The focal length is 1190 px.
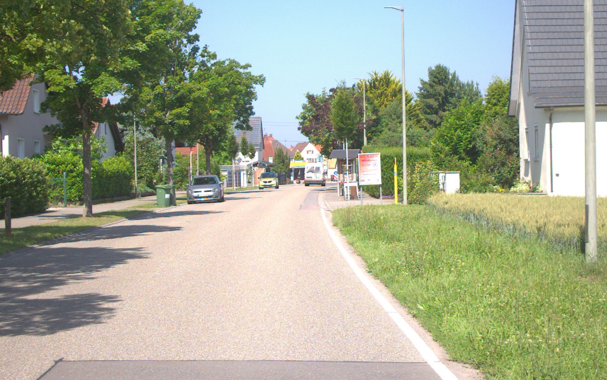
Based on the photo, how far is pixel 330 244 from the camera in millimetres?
24143

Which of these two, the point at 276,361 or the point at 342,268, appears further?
the point at 342,268

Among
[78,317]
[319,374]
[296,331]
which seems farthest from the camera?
[78,317]

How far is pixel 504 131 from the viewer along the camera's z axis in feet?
193

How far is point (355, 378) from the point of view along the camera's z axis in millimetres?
8710

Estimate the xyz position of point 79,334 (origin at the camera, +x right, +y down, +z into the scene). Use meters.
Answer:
(-2.08, 1.33, 11.04)

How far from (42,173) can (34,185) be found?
1812 mm

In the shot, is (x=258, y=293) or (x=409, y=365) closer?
(x=409, y=365)

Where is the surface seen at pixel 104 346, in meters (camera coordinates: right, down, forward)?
(-1.68, 1.31, 10.06)

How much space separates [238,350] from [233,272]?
7494 mm

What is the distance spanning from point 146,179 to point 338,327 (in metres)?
64.5

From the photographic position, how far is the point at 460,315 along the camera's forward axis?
1145 centimetres

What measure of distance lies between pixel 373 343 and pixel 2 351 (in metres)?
3.21

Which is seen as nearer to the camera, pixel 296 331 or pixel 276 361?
pixel 276 361

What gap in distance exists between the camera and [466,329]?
419 inches

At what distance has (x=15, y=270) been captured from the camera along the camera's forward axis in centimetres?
1892

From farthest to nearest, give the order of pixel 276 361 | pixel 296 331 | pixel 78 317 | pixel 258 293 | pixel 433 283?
pixel 258 293 > pixel 433 283 > pixel 78 317 > pixel 296 331 > pixel 276 361

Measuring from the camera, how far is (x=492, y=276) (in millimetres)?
14735

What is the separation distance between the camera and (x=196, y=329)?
11.3m

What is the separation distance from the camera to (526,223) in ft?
75.2

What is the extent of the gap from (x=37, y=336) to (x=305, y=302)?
376 centimetres

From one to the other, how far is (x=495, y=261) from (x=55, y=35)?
12317 mm

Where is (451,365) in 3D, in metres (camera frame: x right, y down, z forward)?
(1.18, 1.39, 9.49)
